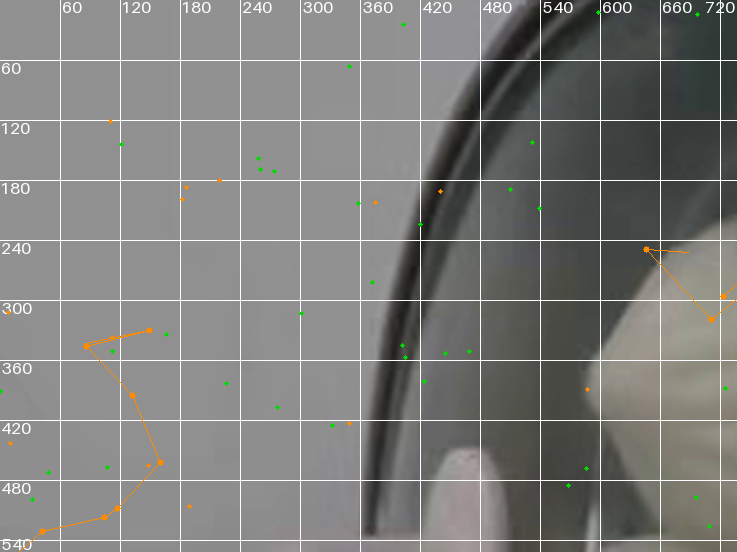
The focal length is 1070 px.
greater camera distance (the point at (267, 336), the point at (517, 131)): the point at (267, 336)
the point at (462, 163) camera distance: 0.279 m
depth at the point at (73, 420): 0.489 m
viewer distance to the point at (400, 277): 0.313 m
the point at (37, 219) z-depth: 0.493 m
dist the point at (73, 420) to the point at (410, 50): 0.242 m
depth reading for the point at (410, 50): 0.549 m
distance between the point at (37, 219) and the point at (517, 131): 0.291 m
